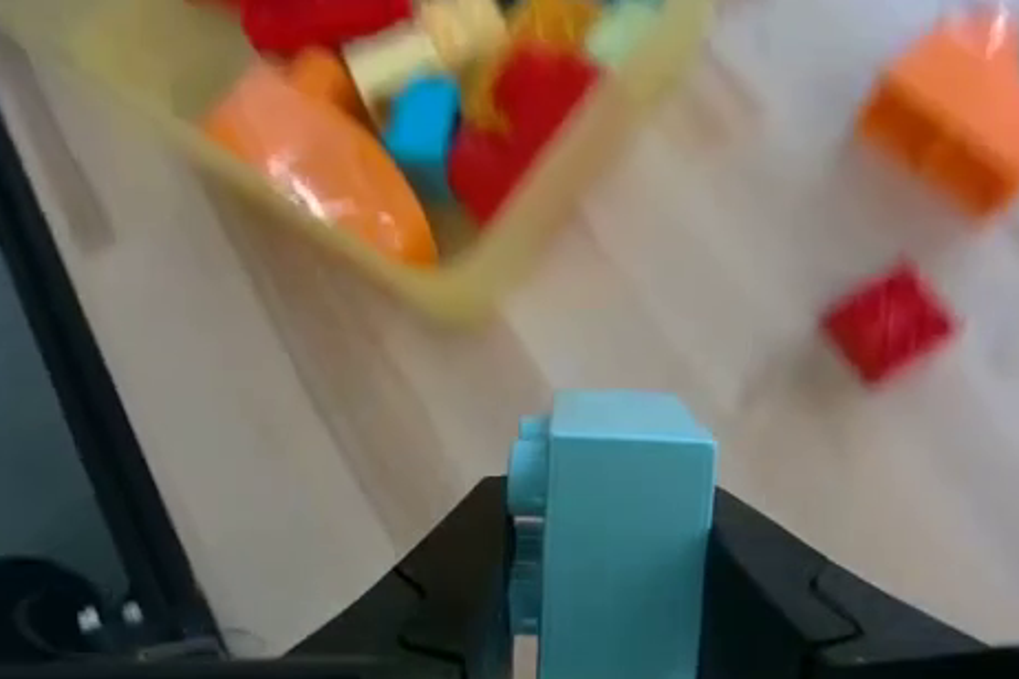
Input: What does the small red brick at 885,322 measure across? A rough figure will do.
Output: 4cm.
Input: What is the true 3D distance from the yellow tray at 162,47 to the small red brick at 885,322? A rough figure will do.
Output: 32cm.
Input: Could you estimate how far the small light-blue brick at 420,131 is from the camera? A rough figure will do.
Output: 25cm.
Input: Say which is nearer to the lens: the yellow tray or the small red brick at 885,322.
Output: The small red brick.
